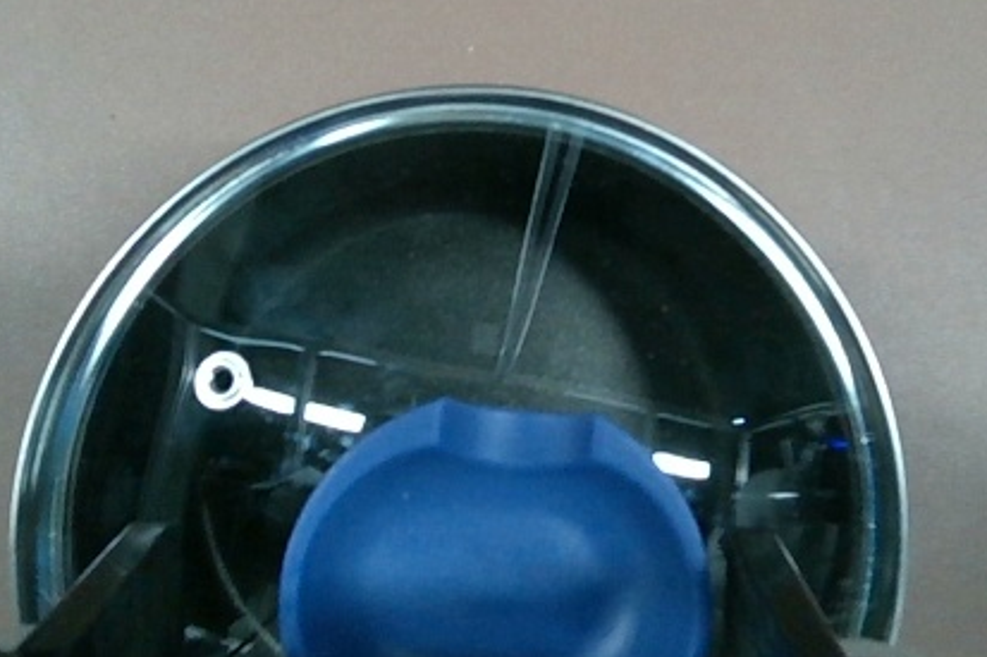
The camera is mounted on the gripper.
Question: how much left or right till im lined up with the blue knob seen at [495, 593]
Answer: right 0.8 cm

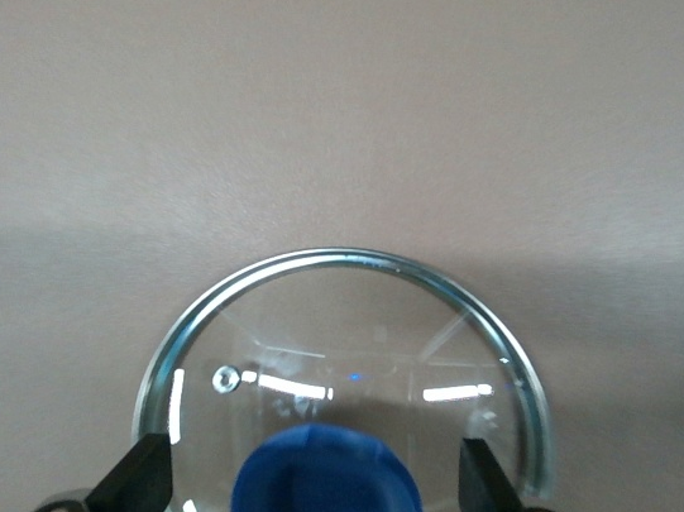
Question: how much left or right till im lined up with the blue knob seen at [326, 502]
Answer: right 0.4 cm

